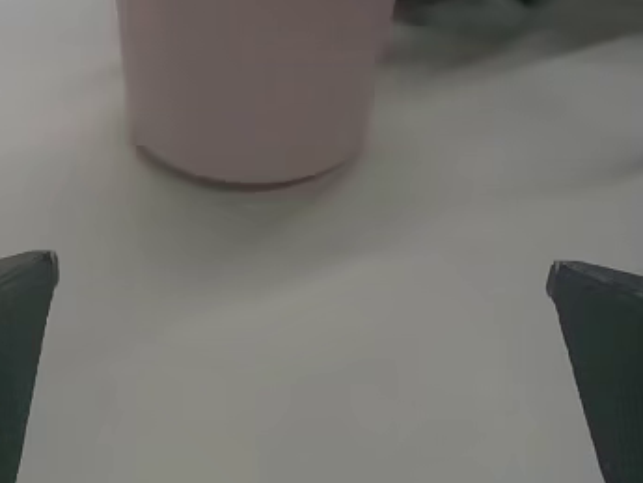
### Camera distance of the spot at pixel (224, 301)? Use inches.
Somewhere near 7.2 inches.

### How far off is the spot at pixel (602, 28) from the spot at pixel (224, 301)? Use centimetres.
Roughly 20.3 centimetres in a straight line.

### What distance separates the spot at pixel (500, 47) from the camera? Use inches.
About 11.2 inches.

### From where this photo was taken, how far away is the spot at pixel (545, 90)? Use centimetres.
Looks like 26.5 centimetres.

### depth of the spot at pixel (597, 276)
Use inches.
3.7 inches, roughly.

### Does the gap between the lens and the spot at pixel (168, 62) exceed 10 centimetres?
Yep.

